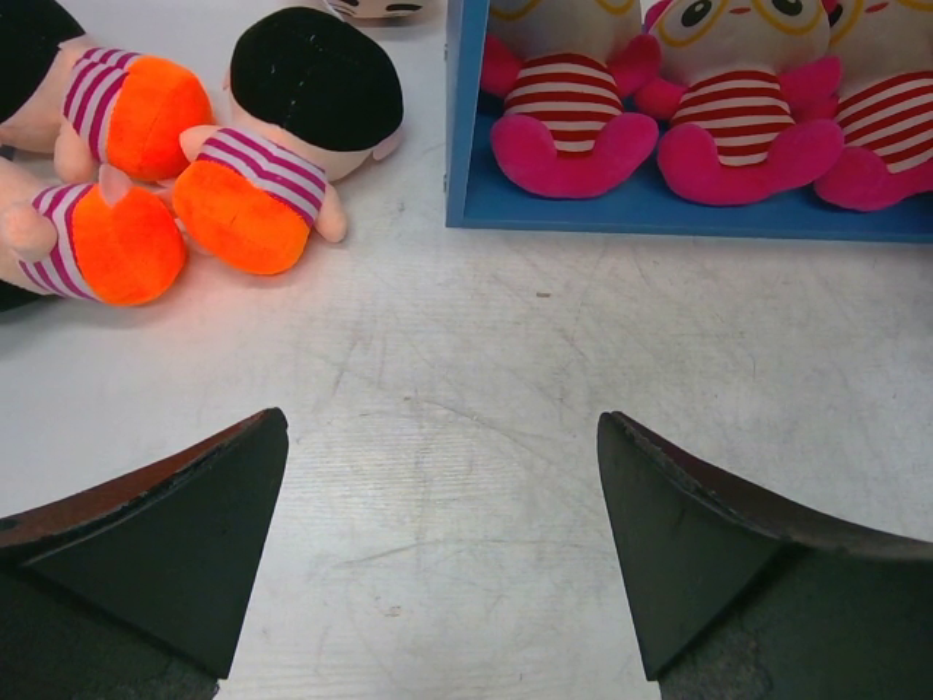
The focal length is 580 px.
In a mirror-image copy of this picture, where would the doll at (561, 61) be relative to the plush toy at (747, 66): left or right?
1: left
2: right
2
If the image were wrongly displayed as its mirror image, which way would one look from the peach-headed toy at (89, 102) to find the plush toy at (747, 66), left or right?
1: left
2: right
1
If this image were mirrored top-to-bottom, would the peach-headed toy at (89, 102) then be to the right or left of the doll?
1: left
2: right
1
